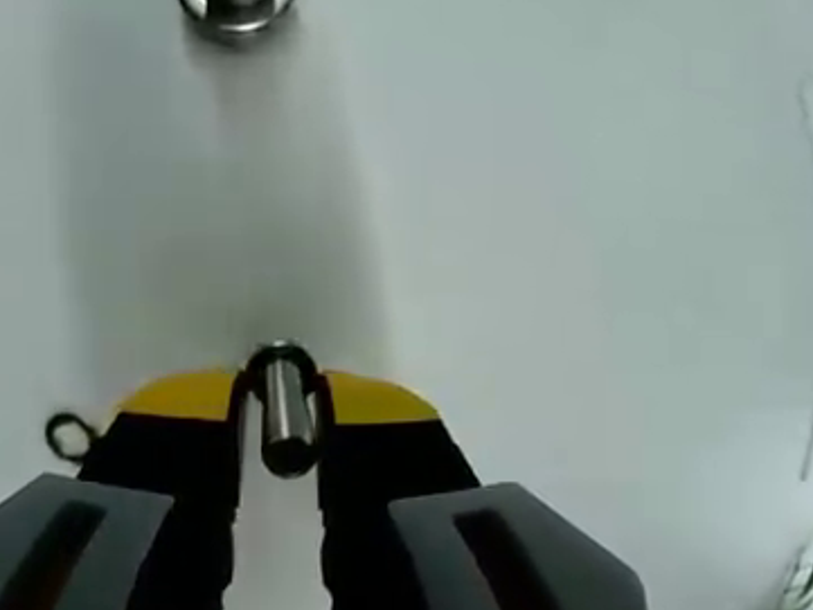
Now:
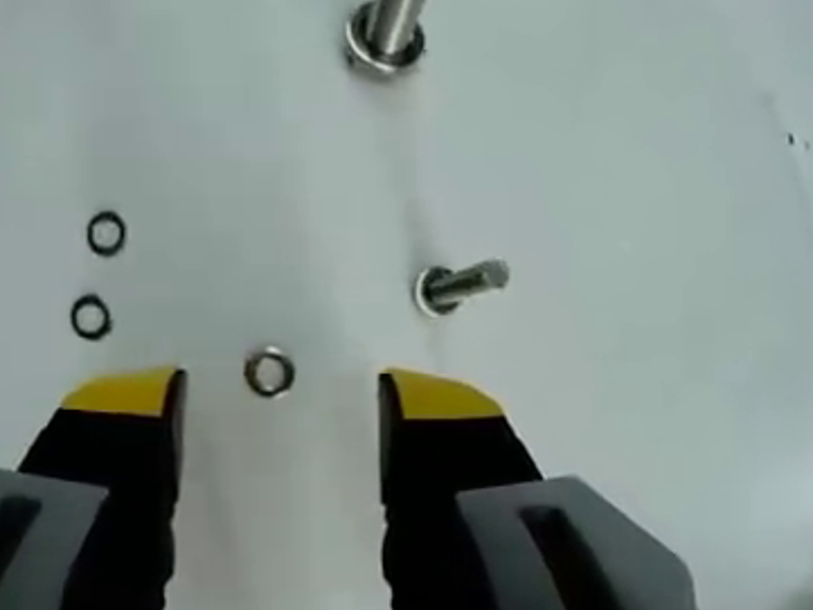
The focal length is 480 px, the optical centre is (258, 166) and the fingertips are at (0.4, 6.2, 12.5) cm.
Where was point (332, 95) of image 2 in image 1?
[167, 72]
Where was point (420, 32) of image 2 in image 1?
out of view
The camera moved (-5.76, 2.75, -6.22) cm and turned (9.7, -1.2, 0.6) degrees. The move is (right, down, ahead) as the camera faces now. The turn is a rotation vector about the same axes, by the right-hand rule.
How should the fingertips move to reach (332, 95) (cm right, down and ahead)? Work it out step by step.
Match in image 1: (167, 72)
Lens distortion: small
Without the rotation = (167, 72) rotated by (-9.7, 1.2, -0.6) degrees = (178, 156)
Disparity in x = 178 − 332 = -154 px
Pixels from centre = 178 − 258 = -80 px
Depth = (focal length × move right − pixels from centre × move ahead) / disparity = (480 × (-5.76) − (-80) × (-6.22)) / (-154) = (-2764.8 − 497.6) / (-154) = -3262.4 / (-154) = 21.2 cm
Right of the camera = (x − centre x) × depth / focal length = (332 − 258) × 21.2 / 480 = 3.3 cm
Down from the camera = (y − centre y) × depth / focal length = (95 − 166) × 21.2 / 480 = -3.1 cm
From the fingertips = (right, down, depth) − fingertips = (3.3, -3.1, 21.2) − (0.4, 6.2, 12.5) = (2.9, -9.3, 8.7) cm
Between the fingers? no
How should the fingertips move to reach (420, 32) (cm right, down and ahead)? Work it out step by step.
Match in image 1: out of view, so can't triangulate
Depth by eye ≈ 19.7 cm
Right of the camera ≈ 7.1 cm
Down from the camera ≈ -5.9 cm
From the fingertips = (right, down, depth) − fingertips = (7.1, -5.9, 19.7) − (0.4, 6.2, 12.5) = (6.7, -12.1, 7.2) cm
Between the fingers? no
